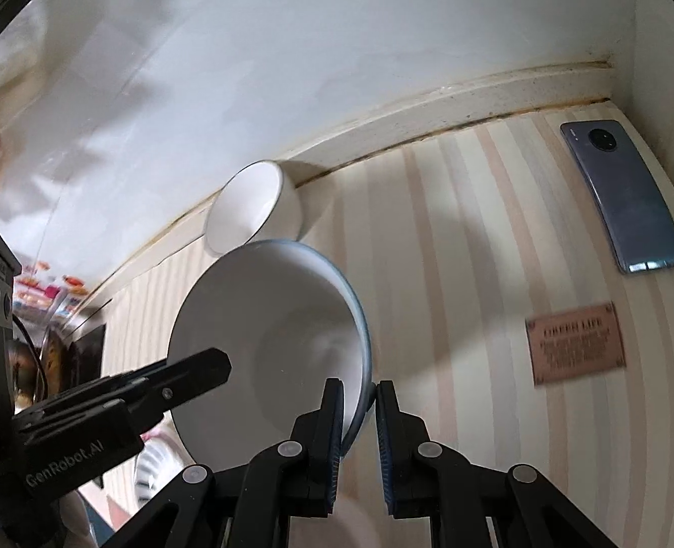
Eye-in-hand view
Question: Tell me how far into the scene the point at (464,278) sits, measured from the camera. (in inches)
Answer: 7.6 in.

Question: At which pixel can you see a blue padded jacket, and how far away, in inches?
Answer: Not in frame.

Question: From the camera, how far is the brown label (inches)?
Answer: 5.4 in.

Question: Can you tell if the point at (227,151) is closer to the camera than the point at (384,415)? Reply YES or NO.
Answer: NO.

